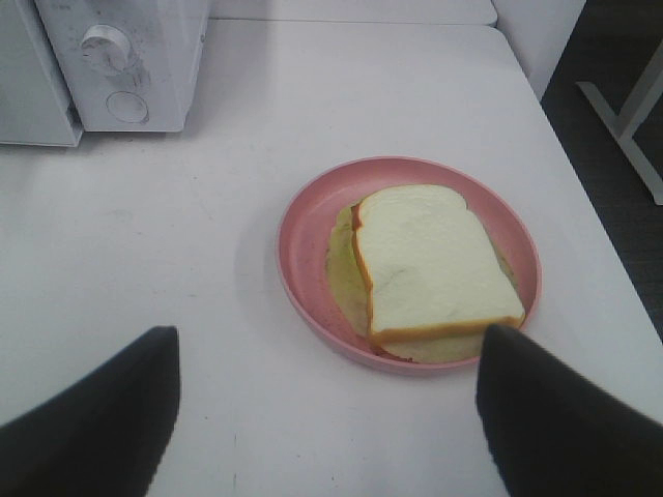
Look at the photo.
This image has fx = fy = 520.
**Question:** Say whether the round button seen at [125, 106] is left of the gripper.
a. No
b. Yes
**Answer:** b

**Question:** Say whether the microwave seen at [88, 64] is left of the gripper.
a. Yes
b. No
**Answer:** a

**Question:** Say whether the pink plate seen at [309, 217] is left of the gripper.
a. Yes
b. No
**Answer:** a

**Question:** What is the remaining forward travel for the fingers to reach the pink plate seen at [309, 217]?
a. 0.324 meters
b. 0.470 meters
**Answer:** a

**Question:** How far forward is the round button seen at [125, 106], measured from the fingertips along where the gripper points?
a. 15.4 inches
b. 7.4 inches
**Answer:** a

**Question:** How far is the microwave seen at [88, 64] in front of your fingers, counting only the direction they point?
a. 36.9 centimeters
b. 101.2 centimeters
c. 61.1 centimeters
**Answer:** a

